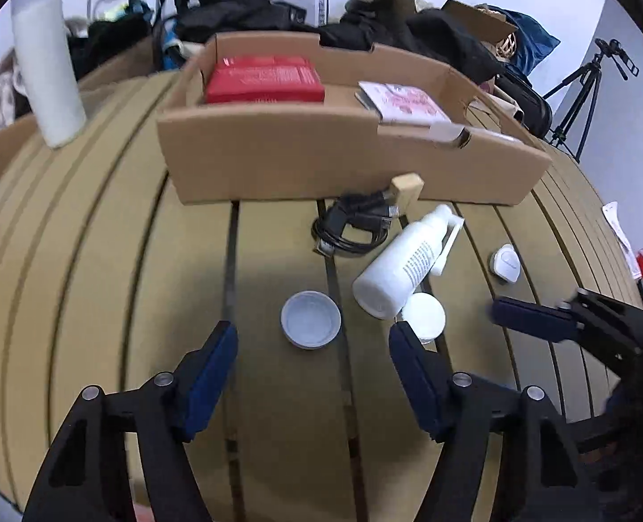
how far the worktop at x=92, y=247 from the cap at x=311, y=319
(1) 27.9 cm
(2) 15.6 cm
2
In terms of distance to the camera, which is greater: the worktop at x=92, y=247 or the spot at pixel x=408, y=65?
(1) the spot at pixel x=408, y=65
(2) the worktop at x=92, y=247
1
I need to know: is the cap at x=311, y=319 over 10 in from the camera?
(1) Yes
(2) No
2
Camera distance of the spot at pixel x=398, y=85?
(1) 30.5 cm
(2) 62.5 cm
1
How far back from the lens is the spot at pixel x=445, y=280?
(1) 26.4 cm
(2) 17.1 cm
2
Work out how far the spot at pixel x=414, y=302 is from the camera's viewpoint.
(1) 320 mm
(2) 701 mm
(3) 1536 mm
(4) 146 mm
4
